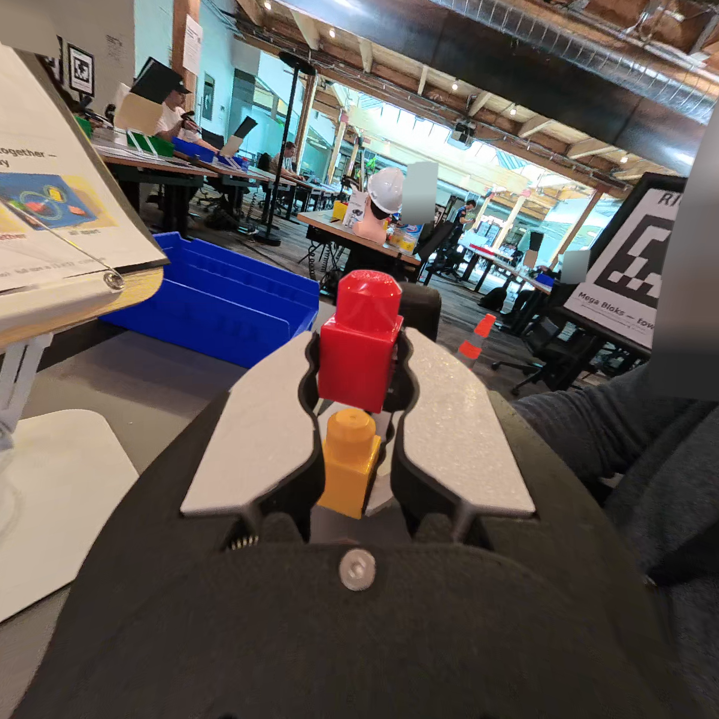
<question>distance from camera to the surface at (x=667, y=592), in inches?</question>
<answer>I'd say 10.4 in.</answer>
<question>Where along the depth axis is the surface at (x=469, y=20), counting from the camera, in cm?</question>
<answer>I'd estimate 299.6 cm.</answer>
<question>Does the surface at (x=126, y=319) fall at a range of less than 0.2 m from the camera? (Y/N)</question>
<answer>N</answer>
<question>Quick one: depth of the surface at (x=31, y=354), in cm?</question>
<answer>20.6 cm from the camera.</answer>
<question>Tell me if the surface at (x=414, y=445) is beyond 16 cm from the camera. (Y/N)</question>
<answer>N</answer>
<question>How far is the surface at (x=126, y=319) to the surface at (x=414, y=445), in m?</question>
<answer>Estimated: 0.500 m.</answer>
